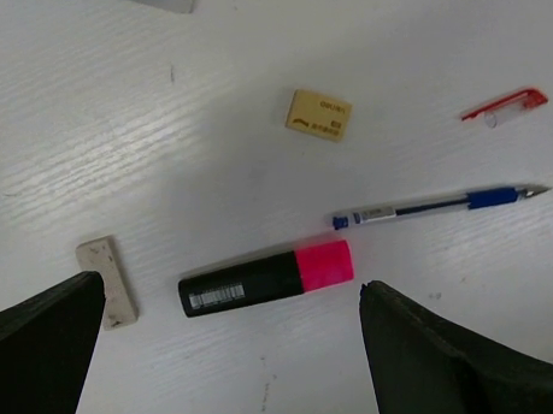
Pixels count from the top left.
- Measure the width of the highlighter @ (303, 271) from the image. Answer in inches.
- About 1.0 in.
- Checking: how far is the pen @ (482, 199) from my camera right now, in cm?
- About 28.7 cm.
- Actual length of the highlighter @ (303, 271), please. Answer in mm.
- About 105 mm.
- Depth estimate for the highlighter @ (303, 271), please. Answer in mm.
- About 280 mm.
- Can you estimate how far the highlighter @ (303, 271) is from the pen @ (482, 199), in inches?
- About 4.7 in.
